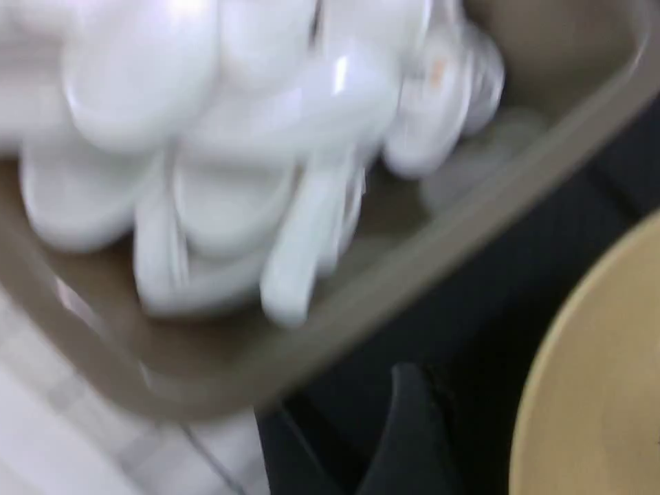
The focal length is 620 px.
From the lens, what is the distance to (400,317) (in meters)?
0.270

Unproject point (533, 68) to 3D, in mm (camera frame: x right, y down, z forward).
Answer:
(78, -68, 240)

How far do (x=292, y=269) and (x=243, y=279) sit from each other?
18mm

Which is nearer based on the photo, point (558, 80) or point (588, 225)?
point (558, 80)

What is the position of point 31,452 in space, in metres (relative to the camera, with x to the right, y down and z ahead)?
(-0.120, 0.082, 0.247)

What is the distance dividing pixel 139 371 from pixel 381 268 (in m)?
0.070

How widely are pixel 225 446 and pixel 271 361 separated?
0.113 meters

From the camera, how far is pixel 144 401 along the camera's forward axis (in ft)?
0.496

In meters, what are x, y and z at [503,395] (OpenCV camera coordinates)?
(0.076, 0.065, 0.274)

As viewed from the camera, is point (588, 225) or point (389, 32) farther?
point (588, 225)

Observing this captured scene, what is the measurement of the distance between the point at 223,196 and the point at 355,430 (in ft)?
0.419

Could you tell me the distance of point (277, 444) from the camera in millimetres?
246

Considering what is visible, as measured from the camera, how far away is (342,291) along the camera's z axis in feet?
0.576

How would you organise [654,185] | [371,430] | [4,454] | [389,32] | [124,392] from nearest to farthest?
[371,430], [124,392], [389,32], [4,454], [654,185]

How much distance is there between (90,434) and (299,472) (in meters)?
0.085

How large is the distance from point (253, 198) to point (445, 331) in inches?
4.94

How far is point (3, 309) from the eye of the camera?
25.1 cm

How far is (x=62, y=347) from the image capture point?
0.152 meters

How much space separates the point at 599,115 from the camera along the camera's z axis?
194 mm

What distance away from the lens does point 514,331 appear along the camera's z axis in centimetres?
27.7

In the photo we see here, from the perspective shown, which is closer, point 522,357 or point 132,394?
point 132,394

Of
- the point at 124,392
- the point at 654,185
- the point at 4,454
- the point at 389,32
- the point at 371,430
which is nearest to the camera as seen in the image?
the point at 371,430

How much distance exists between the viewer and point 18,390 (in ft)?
0.812
